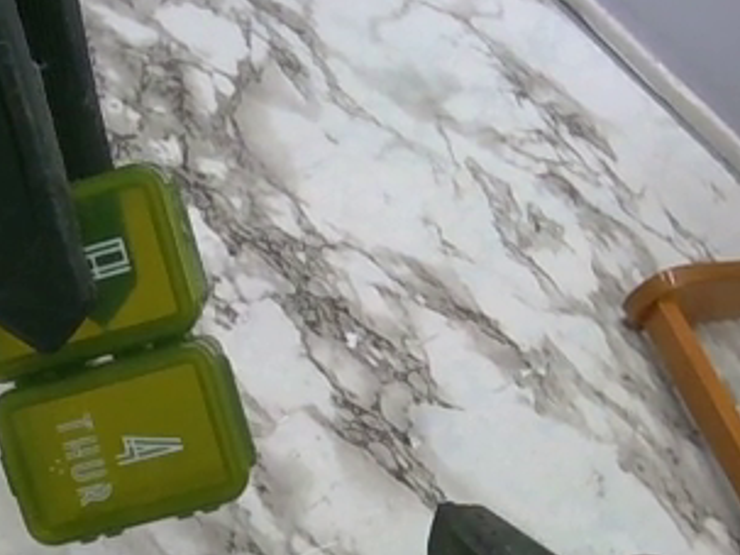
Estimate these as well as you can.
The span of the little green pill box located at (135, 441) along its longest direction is 4.1 centimetres.
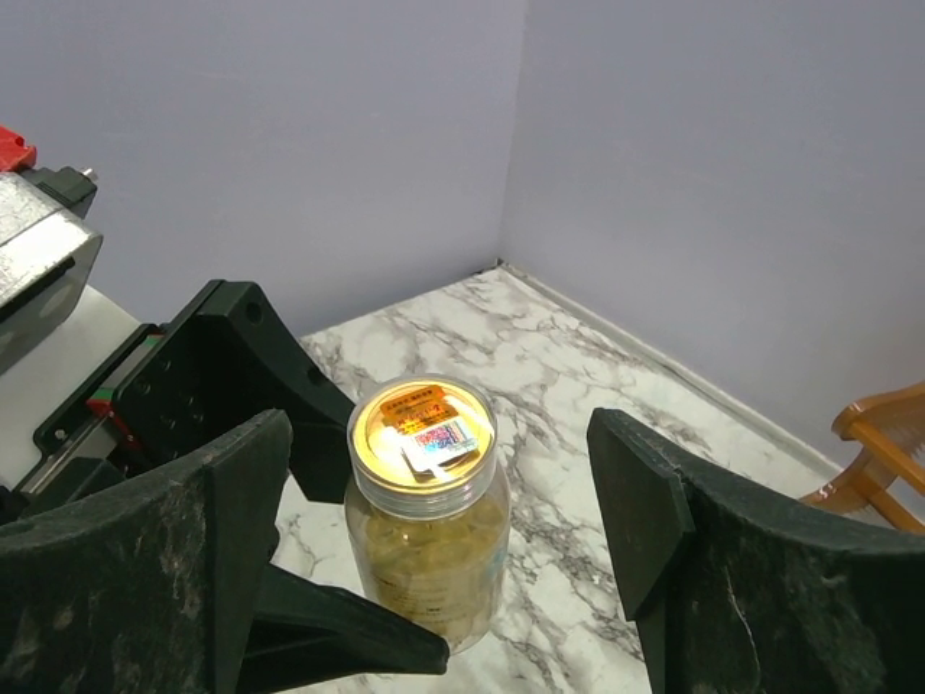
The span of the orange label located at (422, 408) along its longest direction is 1.7 centimetres.
